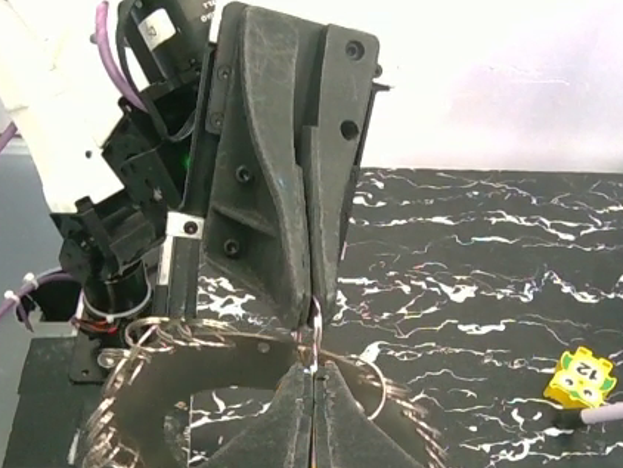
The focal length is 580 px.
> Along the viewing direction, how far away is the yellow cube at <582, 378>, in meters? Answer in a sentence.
Relative to the camera, the yellow cube at <582, 378> sits at a depth of 0.563 meters.
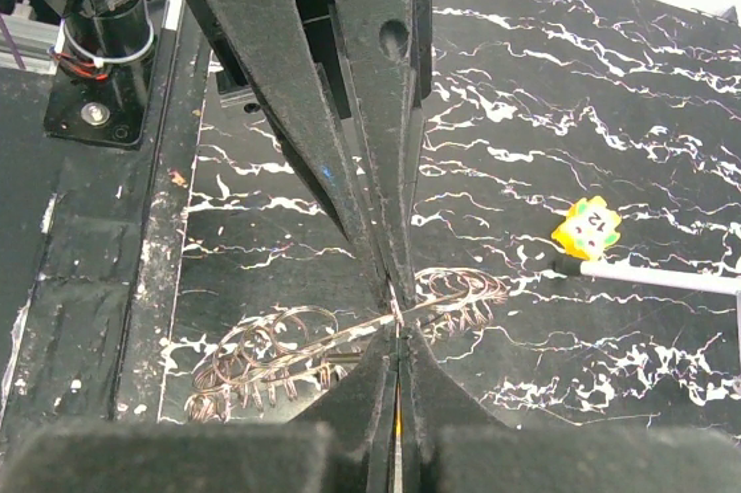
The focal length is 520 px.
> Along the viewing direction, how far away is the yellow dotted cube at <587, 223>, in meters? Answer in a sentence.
Relative to the camera, the yellow dotted cube at <587, 223> sits at a depth of 0.521 meters.
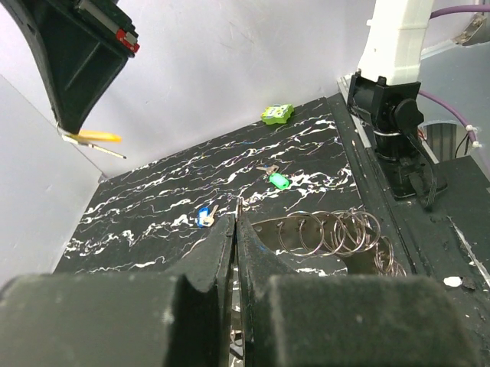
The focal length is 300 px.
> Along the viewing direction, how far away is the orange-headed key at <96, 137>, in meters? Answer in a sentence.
Relative to the camera, the orange-headed key at <96, 137> sits at a depth of 0.266 meters.
